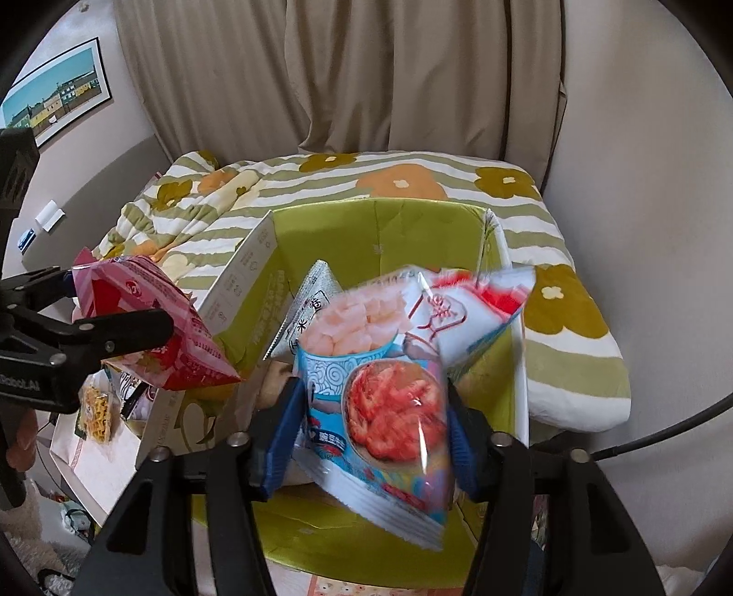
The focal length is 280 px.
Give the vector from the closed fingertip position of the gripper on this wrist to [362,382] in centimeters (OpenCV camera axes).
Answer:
(-0.3, -1.2, -3.1)

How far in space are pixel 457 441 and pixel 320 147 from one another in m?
1.413

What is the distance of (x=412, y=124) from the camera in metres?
0.982

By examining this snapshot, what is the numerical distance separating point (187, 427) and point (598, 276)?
1.084 m

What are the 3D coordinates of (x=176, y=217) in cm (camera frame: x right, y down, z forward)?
(-72.9, -36.7, 85.1)

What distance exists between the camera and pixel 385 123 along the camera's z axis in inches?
40.97

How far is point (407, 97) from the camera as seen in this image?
0.886 meters

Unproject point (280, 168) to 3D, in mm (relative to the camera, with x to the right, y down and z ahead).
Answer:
(-383, -644, 1089)

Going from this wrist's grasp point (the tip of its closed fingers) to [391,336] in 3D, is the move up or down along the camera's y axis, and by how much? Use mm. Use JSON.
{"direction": "up", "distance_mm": 28}

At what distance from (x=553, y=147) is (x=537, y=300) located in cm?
97.9

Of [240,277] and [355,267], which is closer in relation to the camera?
[240,277]

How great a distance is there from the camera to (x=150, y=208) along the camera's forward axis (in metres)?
0.892

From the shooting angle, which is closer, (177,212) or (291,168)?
(177,212)

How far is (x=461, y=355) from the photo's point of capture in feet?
0.353

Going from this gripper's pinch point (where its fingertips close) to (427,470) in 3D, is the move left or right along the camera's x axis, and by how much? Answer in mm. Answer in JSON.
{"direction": "right", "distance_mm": 19}

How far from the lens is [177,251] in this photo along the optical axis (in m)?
0.796

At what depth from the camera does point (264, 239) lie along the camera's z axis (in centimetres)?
28.7

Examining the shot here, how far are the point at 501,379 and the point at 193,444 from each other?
0.247 m

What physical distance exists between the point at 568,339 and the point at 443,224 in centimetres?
30.4

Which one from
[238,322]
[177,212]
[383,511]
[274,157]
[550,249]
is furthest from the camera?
[274,157]

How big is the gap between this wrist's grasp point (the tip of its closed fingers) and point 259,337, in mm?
191

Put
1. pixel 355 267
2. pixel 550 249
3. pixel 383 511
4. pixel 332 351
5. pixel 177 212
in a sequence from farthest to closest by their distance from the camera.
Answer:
1. pixel 177 212
2. pixel 550 249
3. pixel 355 267
4. pixel 332 351
5. pixel 383 511

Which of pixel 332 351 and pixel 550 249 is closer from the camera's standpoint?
pixel 332 351

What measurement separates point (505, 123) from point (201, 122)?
5.031 ft

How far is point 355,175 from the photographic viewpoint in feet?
2.879

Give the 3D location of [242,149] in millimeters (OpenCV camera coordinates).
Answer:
(-678, -895, 1244)

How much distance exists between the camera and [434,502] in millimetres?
78
